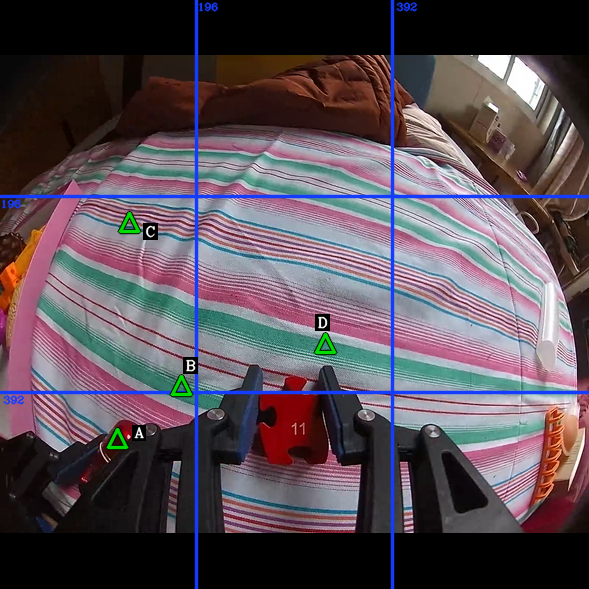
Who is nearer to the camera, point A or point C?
Point A
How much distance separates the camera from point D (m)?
About 0.128 meters
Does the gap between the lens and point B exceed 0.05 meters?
Yes
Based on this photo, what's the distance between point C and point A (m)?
About 0.167 meters
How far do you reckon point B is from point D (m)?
About 0.084 meters
